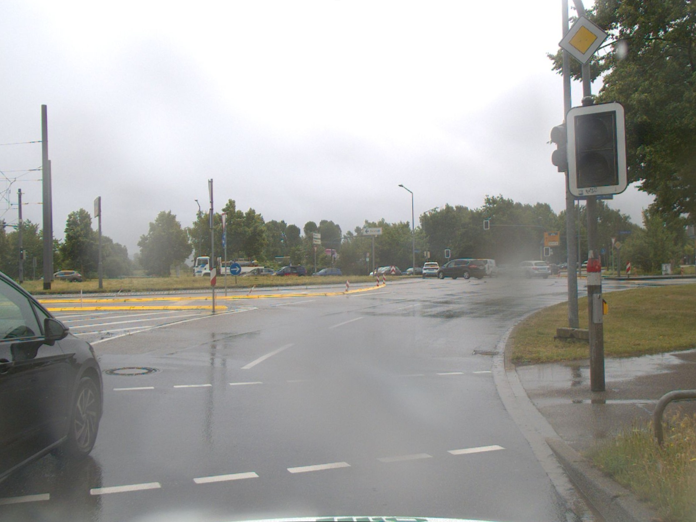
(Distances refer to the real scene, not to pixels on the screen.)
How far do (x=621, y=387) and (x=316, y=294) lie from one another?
68.1 feet

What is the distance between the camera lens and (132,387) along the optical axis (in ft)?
27.7

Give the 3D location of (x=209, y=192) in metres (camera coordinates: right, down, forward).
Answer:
(-4.07, -1.90, 20.44)

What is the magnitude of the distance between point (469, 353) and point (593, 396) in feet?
13.1

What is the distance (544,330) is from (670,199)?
12.9 m

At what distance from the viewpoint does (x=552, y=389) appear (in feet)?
27.9

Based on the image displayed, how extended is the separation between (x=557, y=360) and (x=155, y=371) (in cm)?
592

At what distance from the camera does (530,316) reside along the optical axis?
1735 centimetres

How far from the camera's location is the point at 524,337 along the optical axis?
13.0 meters

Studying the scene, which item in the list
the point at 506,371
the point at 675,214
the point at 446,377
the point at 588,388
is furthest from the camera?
the point at 675,214

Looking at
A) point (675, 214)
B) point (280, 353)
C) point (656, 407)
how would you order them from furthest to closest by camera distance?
1. point (675, 214)
2. point (280, 353)
3. point (656, 407)

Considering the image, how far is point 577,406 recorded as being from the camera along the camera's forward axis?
24.9ft

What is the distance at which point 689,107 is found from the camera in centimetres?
1546

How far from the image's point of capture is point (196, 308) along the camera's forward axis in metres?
21.4

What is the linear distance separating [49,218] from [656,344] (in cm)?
2965

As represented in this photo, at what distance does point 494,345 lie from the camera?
12909 mm

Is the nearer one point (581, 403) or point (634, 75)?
point (581, 403)

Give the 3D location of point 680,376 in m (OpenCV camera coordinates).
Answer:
(4.22, 1.39, 9.00)

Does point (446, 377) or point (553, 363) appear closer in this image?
point (446, 377)

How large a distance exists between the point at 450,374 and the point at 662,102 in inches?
447

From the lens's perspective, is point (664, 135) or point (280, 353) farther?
point (664, 135)

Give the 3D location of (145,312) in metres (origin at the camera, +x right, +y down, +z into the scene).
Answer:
(-5.92, 1.44, 20.36)

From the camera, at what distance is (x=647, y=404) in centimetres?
747
